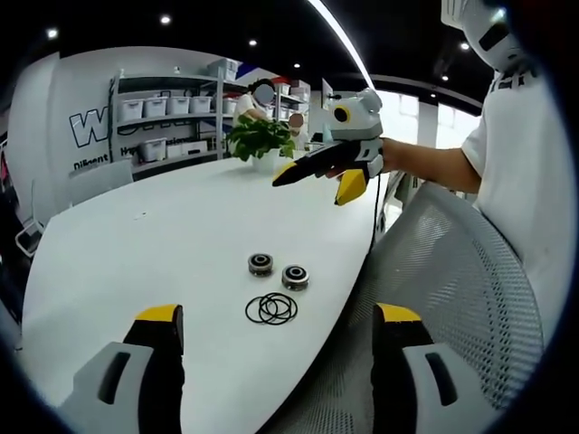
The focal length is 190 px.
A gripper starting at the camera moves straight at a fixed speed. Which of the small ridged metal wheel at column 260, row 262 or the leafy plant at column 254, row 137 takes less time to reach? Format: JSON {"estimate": "the small ridged metal wheel"}
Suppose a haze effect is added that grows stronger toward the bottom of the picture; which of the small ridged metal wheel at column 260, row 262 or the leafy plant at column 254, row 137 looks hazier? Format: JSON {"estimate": "the small ridged metal wheel"}
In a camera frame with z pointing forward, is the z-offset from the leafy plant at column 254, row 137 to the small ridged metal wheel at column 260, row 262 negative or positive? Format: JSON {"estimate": "negative"}
